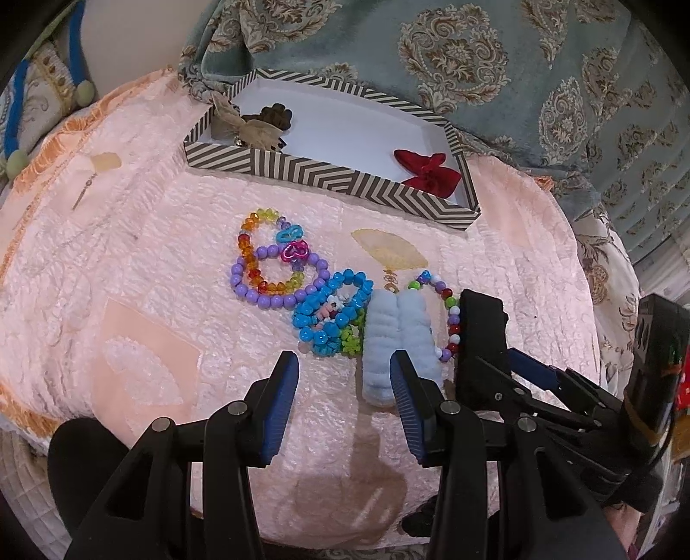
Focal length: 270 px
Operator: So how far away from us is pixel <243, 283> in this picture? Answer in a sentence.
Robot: The camera is 0.183 m from pixel <243, 283>.
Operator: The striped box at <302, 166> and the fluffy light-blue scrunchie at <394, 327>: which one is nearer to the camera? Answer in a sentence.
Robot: It looks like the fluffy light-blue scrunchie is nearer.
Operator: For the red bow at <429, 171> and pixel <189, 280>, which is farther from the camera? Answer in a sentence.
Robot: It's the red bow at <429, 171>.
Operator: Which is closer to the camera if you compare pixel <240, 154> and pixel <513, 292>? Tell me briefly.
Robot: Pixel <240, 154>, by the look of it.
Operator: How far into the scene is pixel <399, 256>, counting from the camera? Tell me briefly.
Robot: 0.240 m.
